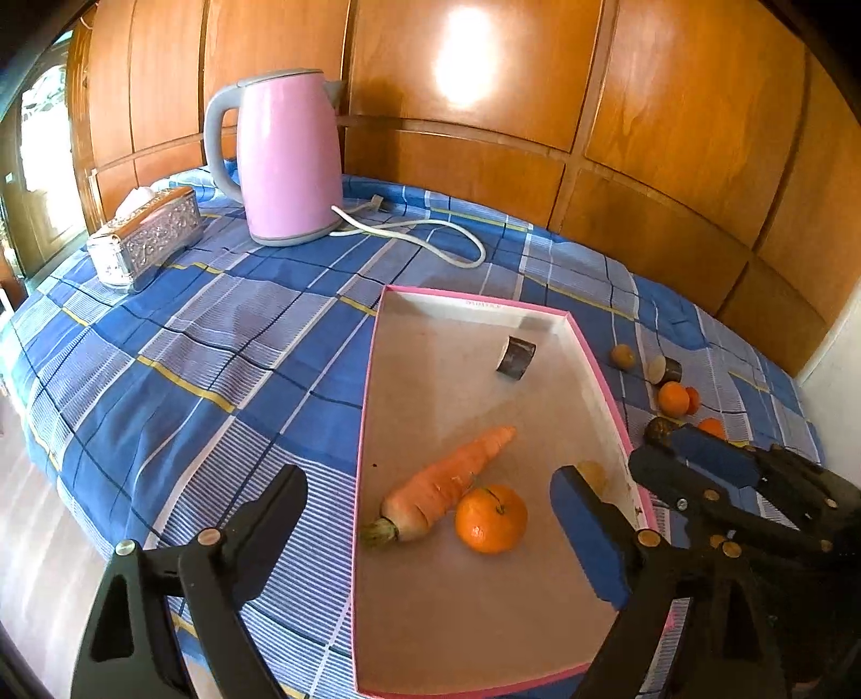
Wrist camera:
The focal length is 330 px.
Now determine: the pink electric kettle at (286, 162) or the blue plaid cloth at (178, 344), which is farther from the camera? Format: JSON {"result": "pink electric kettle"}
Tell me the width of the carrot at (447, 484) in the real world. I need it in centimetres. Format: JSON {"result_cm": 2.6}
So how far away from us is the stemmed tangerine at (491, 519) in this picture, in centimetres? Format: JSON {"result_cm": 15.7}
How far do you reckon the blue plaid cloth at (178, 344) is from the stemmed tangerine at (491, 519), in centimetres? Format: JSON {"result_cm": 30.9}
